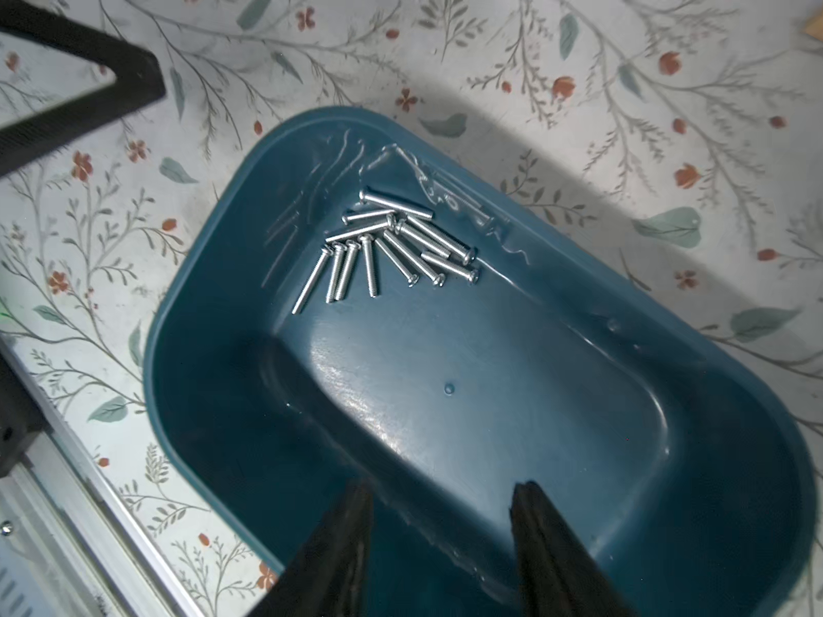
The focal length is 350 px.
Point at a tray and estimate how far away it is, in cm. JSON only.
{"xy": [455, 391], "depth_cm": 19.4}
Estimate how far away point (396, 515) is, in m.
0.192
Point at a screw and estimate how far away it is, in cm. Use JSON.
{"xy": [431, 258], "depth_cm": 19.5}
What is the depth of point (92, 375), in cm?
23.7
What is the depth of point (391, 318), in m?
0.200
